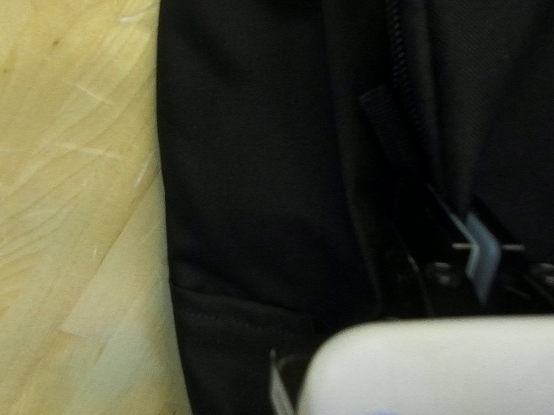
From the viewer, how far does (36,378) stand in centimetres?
24.5

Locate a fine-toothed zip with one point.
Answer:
(395,44)

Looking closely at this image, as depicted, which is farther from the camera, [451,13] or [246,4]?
[246,4]

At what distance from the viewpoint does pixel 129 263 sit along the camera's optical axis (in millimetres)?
255

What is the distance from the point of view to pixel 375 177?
0.553ft

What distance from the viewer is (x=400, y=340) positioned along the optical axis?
0.089m

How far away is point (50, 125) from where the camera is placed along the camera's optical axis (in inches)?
8.45

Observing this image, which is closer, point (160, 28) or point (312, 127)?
point (312, 127)

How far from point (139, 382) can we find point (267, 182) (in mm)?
156

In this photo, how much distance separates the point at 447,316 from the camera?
108 millimetres

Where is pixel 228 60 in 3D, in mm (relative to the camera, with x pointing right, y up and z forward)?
(-21, 64, 209)

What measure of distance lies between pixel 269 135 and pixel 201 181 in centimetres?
4.0

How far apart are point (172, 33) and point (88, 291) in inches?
5.39

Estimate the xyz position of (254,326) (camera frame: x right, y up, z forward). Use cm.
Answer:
(-1.1, -5.7, 23.0)

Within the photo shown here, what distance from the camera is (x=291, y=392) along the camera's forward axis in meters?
0.096

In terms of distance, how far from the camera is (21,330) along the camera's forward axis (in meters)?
0.234

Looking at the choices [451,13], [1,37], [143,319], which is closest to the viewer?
[451,13]

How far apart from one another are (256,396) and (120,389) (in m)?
0.092
